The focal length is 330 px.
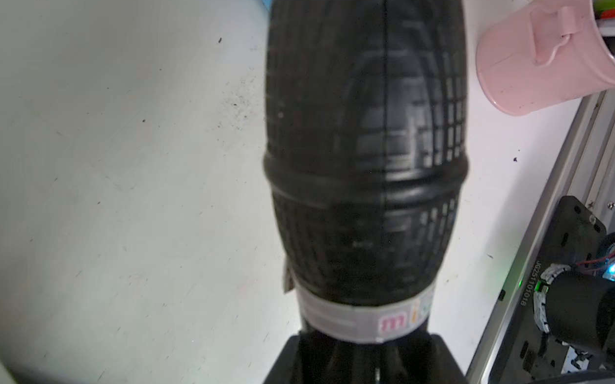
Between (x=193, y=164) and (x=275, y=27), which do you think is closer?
(x=275, y=27)

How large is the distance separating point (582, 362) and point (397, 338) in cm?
37.7

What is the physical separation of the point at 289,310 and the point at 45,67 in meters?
0.215

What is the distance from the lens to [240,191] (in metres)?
0.252

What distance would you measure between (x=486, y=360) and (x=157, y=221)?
0.294 meters

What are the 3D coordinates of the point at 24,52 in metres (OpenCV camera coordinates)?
(-0.167, -0.080, 0.228)

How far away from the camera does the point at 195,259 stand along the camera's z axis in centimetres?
24.6

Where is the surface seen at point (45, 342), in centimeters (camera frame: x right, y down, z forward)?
(-14.8, 8.1, 23.1)

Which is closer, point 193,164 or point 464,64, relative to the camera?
point 464,64

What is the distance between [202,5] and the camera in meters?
0.247

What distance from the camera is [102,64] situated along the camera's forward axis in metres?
0.236

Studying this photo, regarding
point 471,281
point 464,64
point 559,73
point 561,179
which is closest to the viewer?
point 464,64

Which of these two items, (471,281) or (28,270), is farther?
(471,281)

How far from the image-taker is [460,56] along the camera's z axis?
0.060 m

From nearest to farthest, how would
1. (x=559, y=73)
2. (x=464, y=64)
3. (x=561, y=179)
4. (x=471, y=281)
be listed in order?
(x=464, y=64) < (x=559, y=73) < (x=471, y=281) < (x=561, y=179)

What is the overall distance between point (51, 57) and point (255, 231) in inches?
6.33

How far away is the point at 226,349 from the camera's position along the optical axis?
25.0cm

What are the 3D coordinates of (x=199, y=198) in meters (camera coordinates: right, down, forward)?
(-0.072, 0.003, 0.246)

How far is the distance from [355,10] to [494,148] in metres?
0.302

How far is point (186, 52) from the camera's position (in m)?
0.245

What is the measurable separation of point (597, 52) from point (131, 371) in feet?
1.190

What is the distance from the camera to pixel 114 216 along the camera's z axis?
9.34 inches

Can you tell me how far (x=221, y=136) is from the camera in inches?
9.81
